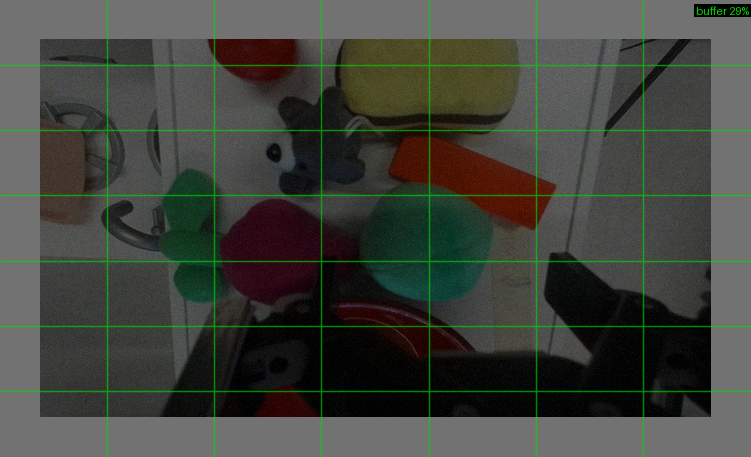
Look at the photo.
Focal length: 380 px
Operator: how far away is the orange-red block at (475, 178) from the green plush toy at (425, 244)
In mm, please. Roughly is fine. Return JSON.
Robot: {"result_mm": 65}
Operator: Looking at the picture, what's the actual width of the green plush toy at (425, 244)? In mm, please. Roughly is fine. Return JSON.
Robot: {"result_mm": 62}
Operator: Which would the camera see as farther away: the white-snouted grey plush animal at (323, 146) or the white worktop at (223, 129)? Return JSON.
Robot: {"result": "white worktop"}
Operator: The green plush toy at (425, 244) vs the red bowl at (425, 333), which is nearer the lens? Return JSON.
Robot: {"result": "green plush toy"}
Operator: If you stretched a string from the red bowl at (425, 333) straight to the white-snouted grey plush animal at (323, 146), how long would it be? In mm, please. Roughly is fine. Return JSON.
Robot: {"result_mm": 118}
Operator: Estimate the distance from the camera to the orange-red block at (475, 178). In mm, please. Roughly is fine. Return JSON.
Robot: {"result_mm": 218}
